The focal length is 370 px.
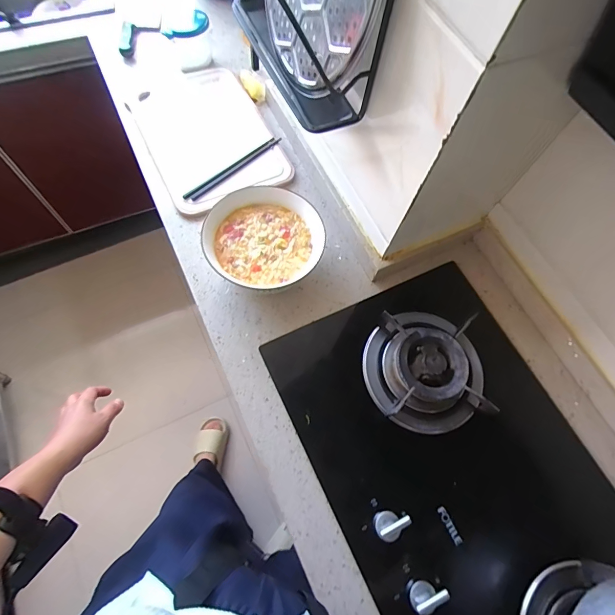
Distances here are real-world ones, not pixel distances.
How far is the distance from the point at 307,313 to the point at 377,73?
14.53 inches

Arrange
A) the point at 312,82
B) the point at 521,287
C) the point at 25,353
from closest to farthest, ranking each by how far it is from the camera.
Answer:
the point at 312,82, the point at 521,287, the point at 25,353

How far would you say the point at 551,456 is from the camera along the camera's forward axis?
64.6 cm

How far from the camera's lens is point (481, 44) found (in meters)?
0.34

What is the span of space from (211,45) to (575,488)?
119.0 centimetres

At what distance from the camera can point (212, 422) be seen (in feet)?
4.10

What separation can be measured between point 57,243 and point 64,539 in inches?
51.37

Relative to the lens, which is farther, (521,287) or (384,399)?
(521,287)

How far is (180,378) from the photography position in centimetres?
160.5

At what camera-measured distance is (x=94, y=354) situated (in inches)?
58.37

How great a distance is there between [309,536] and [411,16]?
66.0 cm

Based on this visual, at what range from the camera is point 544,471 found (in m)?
0.64

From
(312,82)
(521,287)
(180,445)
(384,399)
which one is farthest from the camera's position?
(180,445)

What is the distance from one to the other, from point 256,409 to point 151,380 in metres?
1.15

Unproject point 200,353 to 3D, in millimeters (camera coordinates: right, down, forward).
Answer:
(-489, 212, 1675)

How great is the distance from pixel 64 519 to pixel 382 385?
0.46 metres

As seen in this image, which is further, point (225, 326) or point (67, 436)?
point (225, 326)

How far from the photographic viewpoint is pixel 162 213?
71.3cm

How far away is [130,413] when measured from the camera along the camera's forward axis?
1.47 metres

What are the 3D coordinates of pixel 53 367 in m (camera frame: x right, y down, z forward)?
(-0.981, 0.231, 1.414)

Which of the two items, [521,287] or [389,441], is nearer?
[389,441]

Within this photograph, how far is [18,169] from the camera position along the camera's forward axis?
1.32m

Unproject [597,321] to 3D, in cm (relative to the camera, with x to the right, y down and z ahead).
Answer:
(48.0, 2.3, 60.4)
